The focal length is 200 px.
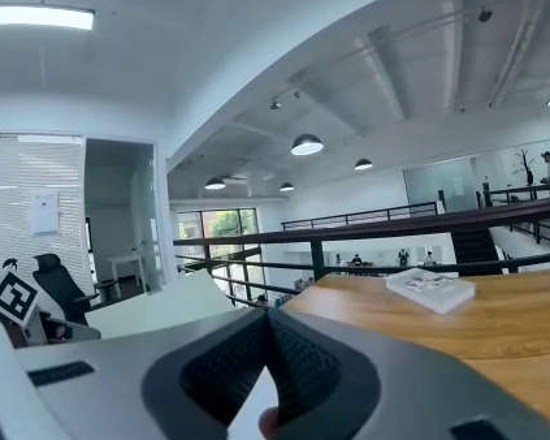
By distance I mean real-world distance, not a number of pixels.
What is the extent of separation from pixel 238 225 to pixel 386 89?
22.478ft

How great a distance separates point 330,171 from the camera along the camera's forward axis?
7228mm

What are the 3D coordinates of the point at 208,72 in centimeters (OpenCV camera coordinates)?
(-69.8, -157.5, 171.7)

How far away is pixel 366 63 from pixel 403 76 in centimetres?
117.1

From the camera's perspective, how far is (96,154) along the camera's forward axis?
11.253 ft

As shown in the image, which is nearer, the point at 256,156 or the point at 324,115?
the point at 324,115

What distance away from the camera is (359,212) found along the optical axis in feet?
22.69

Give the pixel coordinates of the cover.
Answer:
[164, 307]

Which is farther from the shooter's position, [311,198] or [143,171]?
[311,198]

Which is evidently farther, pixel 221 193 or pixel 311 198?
pixel 311 198

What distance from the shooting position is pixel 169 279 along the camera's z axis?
234.6 centimetres

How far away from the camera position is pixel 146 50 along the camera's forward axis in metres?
1.86

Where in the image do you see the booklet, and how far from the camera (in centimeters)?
(432, 288), 50.7 centimeters

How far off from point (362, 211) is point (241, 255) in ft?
16.74

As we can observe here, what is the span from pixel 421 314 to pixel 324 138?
21.666 ft

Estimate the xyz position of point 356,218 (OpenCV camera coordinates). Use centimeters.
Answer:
(306.7, -6.2, 706.5)

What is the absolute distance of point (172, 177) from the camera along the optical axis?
5.33 metres

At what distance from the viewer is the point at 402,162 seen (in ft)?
18.77

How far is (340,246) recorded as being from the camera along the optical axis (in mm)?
7519
